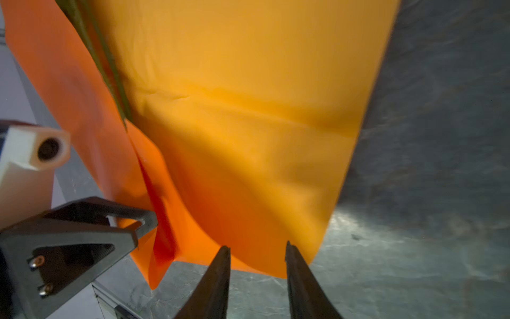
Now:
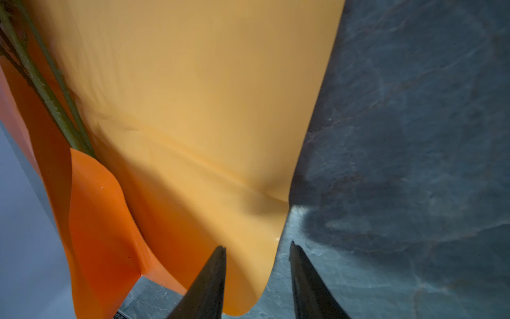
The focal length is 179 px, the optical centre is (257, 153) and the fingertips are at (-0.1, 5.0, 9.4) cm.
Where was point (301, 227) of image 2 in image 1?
[349, 218]
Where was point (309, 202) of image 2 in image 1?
[358, 194]
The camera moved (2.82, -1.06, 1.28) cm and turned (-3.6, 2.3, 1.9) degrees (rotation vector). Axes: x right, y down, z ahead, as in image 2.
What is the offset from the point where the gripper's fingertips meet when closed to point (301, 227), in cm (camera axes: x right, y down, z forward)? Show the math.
In image 1: (349, 218)
Lens distortion: small
Corrected for the turn = (349, 218) rotated by (3.6, -2.3, -1.9) degrees = (340, 202)
Shift in x = 340 - 301 = 39 px
Pixels from centre = 340 - 257 = 83 px
Depth = (focal length × move right - pixels from centre × move ahead) / shift = (179 × 2.82 - 83 × 1.28) / 39 = (504.78 - 106.24) / 39 = 398.54 / 39 = 10.2 cm
Right of the camera ≈ 2.5 cm
Down from the camera ≈ 3.9 cm
From the fingertips = (right, down, depth) - fingertips = (2.5, 3.9, 10.2) - (-0.1, 5.0, 9.4) = (2.6, -1.1, 0.8) cm
If I closed now, would that point be between the fingertips? maybe
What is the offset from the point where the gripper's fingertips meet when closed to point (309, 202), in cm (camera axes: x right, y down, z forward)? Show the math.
In image 1: (358, 194)
Lens distortion: small
Corrected for the turn = (358, 194) rotated by (3.6, -2.3, -1.9) degrees = (349, 178)
Shift in x = 349 - 309 = 40 px
Pixels from centre = 349 - 257 = 92 px
Depth = (focal length × move right - pixels from centre × move ahead) / shift = (179 × 2.82 - 92 × 1.28) / 40 = (504.78 - 117.76) / 40 = 387.02 / 40 = 9.7 cm
Right of the camera ≈ 2.8 cm
Down from the camera ≈ 2.5 cm
From the fingertips = (right, down, depth) - fingertips = (2.8, 2.5, 9.7) - (-0.1, 5.0, 9.4) = (2.9, -2.5, 0.3) cm
If I closed now, would that point be between the fingertips? no
